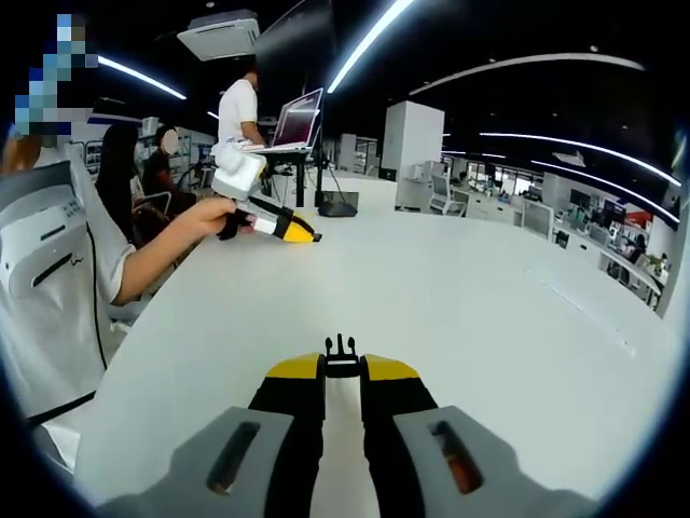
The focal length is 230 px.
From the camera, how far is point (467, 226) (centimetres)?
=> 65.5 cm
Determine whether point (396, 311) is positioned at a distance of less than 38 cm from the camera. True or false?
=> true
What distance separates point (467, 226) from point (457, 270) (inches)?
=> 16.5 in
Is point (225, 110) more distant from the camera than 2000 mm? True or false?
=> false
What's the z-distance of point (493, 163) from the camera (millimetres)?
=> 4745 mm
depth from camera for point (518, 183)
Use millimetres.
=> 4283 mm
